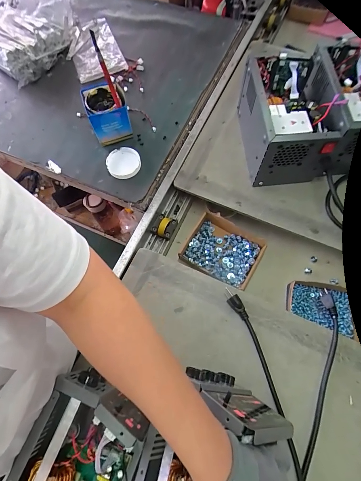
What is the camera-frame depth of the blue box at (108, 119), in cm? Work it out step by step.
Edges: (102, 82), (117, 142)
Actual span across the line of sight ~ 16.2 cm
Span in the image = sqrt((117 - 102)**2 + (142 - 82)**2) = 62 px
Focal length ~ 260 px
Depth = focal length * actual span / span in the image = 260 * 16.2 / 62 = 67.9 cm
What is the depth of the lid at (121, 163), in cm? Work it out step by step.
Edges: (105, 162), (141, 162)
Actual span across the line of sight ~ 9.3 cm
Span in the image = 141 - 105 = 36 px
Depth = focal length * actual span / span in the image = 260 * 9.3 / 36 = 67.2 cm
